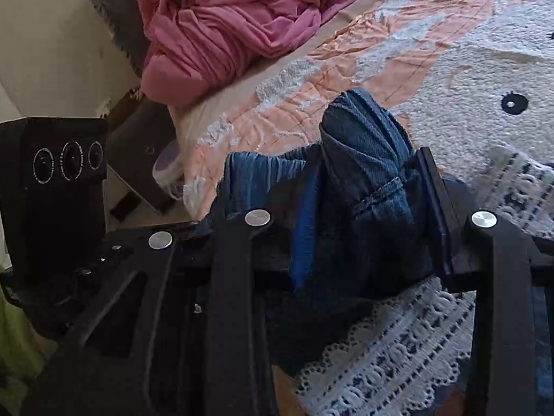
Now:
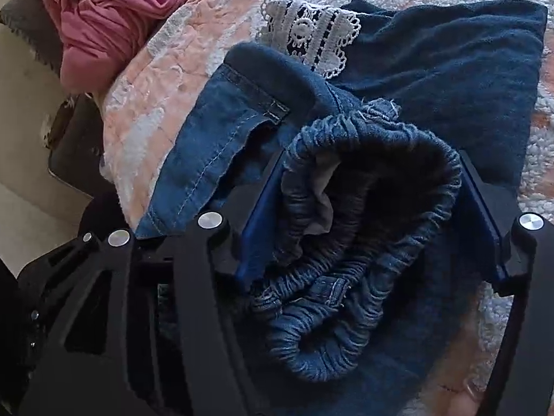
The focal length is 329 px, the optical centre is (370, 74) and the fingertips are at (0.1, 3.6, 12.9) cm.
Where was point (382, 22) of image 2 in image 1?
out of view
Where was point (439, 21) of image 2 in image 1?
out of view
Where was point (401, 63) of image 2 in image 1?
out of view
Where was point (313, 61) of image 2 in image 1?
[527, 219]
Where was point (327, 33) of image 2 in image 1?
[546, 195]
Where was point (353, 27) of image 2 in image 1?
out of view
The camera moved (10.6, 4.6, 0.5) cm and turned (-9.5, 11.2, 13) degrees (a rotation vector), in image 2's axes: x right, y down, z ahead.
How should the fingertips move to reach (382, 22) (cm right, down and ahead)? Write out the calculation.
Same point in image 1: out of view, so can't triangulate
Depth by eye ≈ 16.7 cm
Right of the camera = (x - centre x) * depth / focal length = (382 - 370) * 16.7 / 329 = 0.6 cm
Down from the camera = (y - centre y) * depth / focal length = (22 - 74) * 16.7 / 329 = -2.6 cm
From the fingertips = (right, down, depth) - fingertips = (0.6, -2.6, 16.7) - (0.1, 3.6, 12.9) = (0.5, -6.2, 3.8) cm
Between the fingers? no
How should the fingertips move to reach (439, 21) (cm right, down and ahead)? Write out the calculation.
Same point in image 1: out of view, so can't triangulate
Depth by eye ≈ 15.1 cm
Right of the camera = (x - centre x) * depth / focal length = (439 - 370) * 15.1 / 329 = 3.2 cm
Down from the camera = (y - centre y) * depth / focal length = (21 - 74) * 15.1 / 329 = -2.4 cm
From the fingertips = (right, down, depth) - fingertips = (3.2, -2.4, 15.1) - (0.1, 3.6, 12.9) = (3.1, -6.0, 2.2) cm
Between the fingers? no
